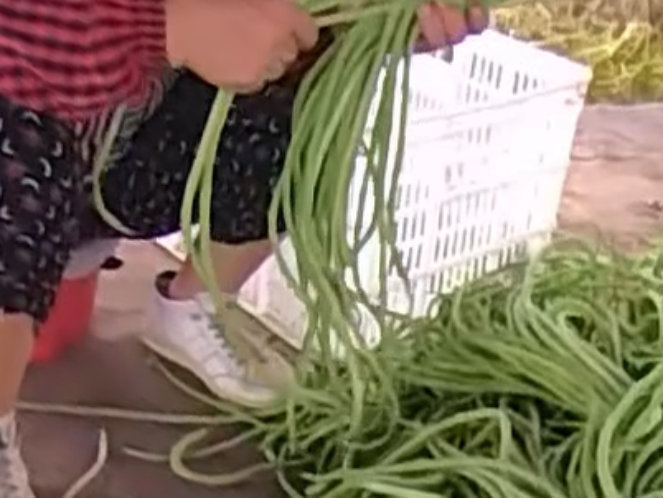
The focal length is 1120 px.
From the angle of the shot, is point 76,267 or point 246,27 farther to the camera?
point 76,267

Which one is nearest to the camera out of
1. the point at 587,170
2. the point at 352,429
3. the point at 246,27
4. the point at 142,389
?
the point at 246,27

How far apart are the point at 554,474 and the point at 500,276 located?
369 millimetres

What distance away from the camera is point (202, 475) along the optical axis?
3.783 ft

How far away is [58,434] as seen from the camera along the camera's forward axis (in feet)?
3.817

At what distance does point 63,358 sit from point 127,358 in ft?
0.285

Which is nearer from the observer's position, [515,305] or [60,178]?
[60,178]

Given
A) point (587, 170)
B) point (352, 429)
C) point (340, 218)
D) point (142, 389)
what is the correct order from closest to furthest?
point (340, 218), point (352, 429), point (142, 389), point (587, 170)

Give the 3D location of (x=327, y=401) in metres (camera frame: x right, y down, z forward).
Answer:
(-0.004, 0.150, 1.097)

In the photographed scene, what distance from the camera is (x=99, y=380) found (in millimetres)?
1319

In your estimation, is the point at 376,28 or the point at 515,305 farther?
the point at 515,305

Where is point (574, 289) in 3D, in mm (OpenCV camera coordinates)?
(245, 41, 1129)

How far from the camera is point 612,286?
3.692 feet

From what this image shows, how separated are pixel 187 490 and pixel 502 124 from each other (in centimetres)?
56.0

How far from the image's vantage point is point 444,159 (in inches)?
52.75

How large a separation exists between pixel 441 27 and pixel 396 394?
1.429 feet

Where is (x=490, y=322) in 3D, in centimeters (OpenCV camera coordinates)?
(16.0, 7.4, 112.5)

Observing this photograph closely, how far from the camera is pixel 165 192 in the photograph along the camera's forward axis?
116.7cm

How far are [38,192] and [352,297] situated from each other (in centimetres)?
29.4

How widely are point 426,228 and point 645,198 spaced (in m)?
0.636

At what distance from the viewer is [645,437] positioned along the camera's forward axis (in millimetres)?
891

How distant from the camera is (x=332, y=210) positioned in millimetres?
1021

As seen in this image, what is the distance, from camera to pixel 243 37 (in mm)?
859
